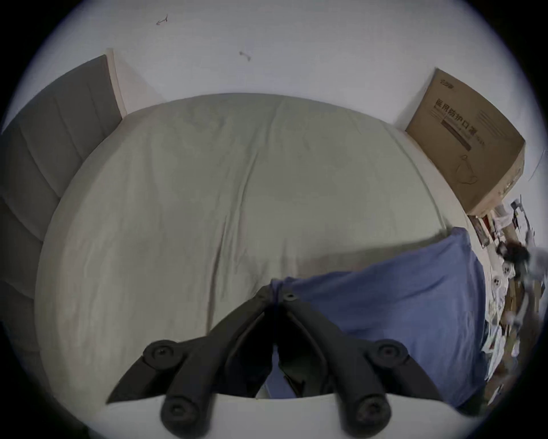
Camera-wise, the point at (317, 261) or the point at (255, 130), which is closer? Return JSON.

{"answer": "point at (317, 261)"}

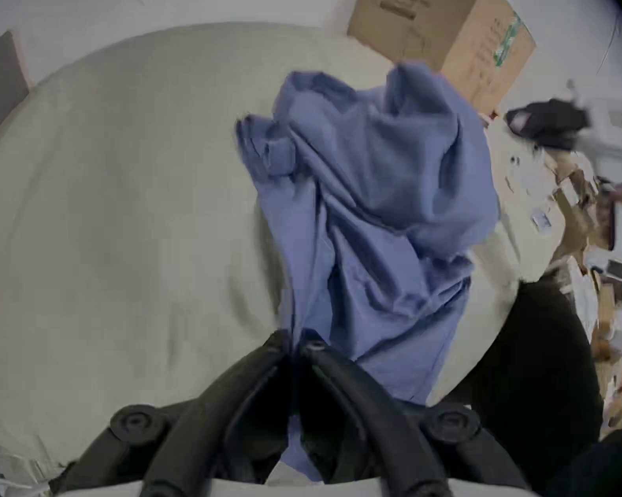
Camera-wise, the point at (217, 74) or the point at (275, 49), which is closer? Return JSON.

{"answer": "point at (217, 74)"}

